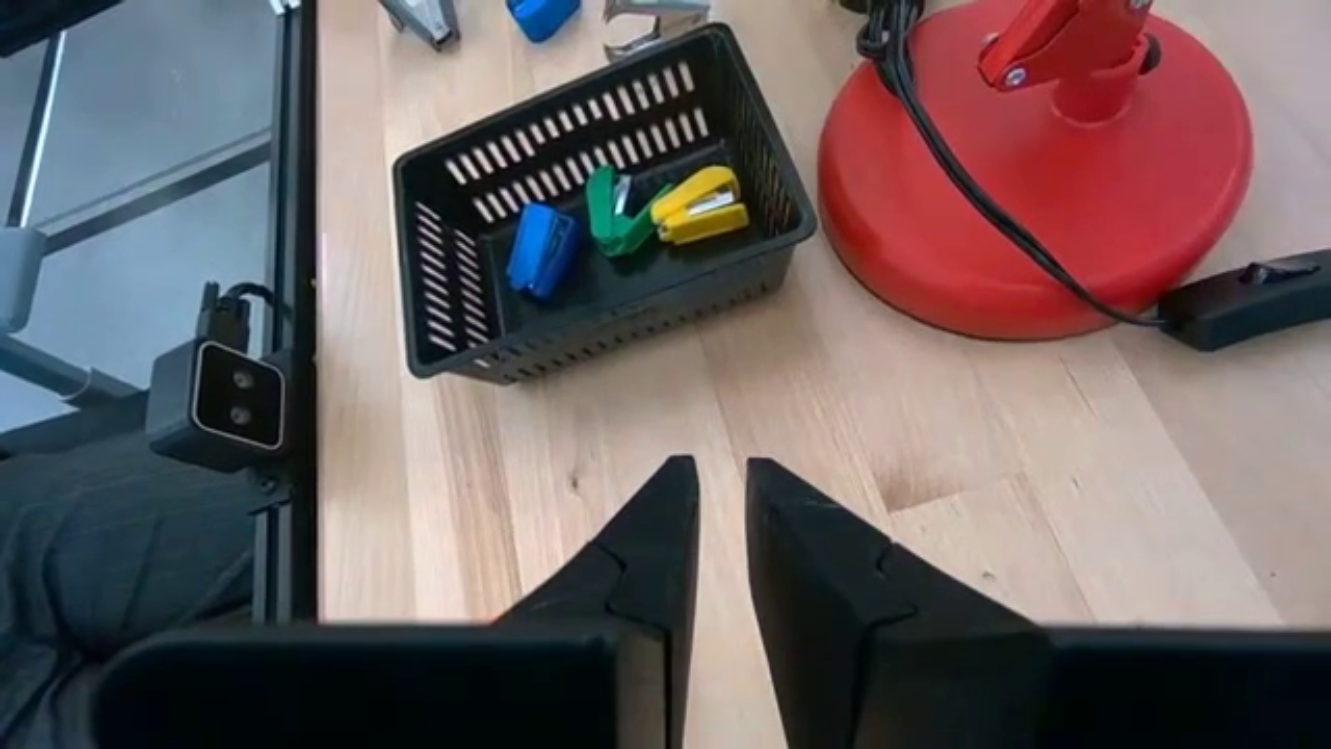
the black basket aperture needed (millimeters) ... 104
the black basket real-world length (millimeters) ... 151
